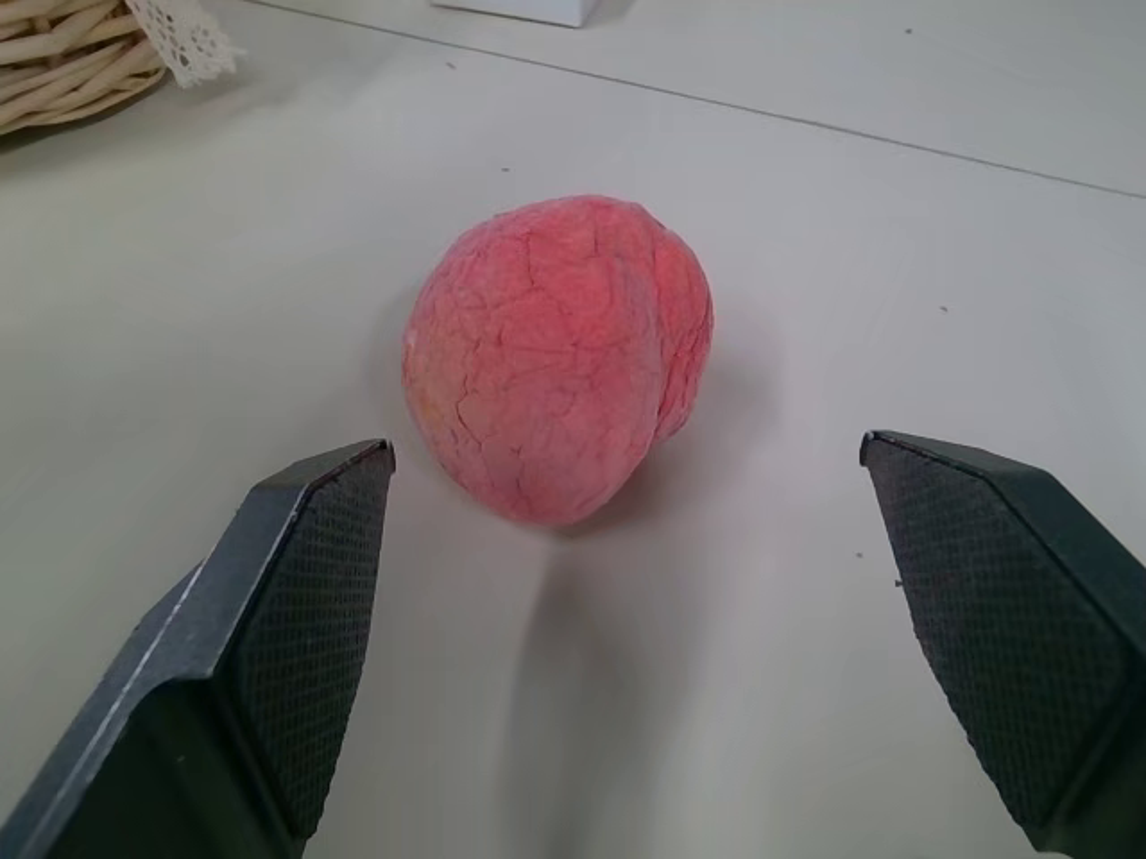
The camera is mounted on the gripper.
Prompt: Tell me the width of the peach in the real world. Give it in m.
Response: 0.065 metres

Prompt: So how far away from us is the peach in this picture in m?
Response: 0.122 metres

